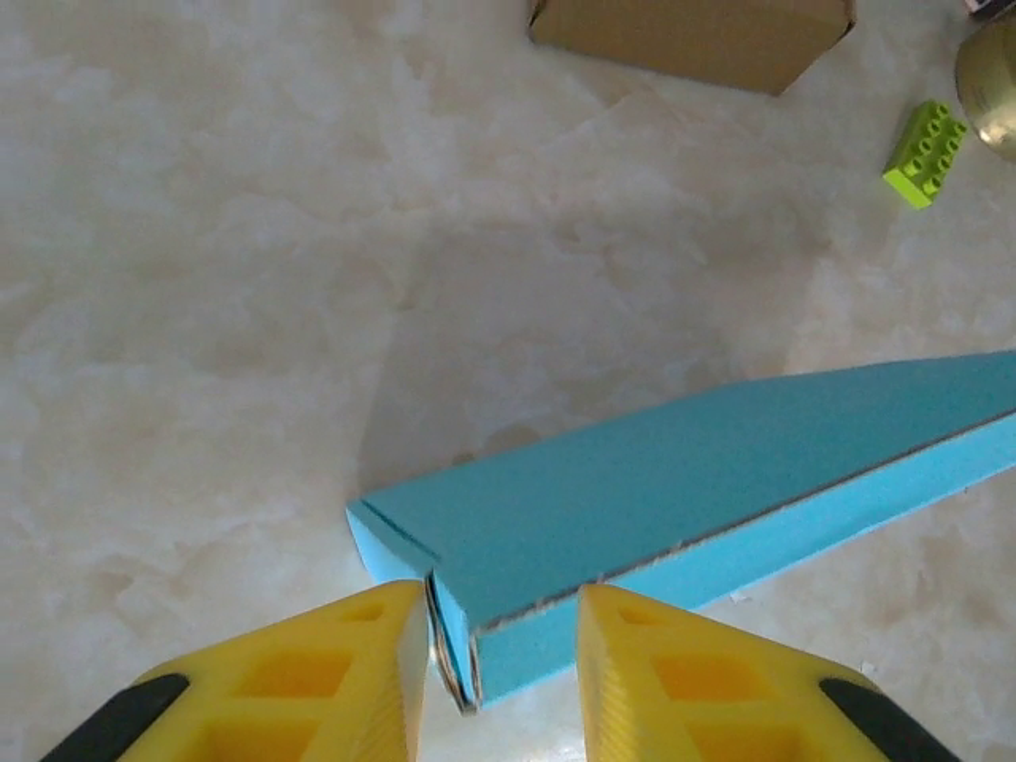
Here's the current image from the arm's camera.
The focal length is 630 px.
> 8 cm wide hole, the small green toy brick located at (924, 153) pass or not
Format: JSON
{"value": true}
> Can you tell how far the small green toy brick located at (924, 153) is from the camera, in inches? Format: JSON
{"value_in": 14.0}
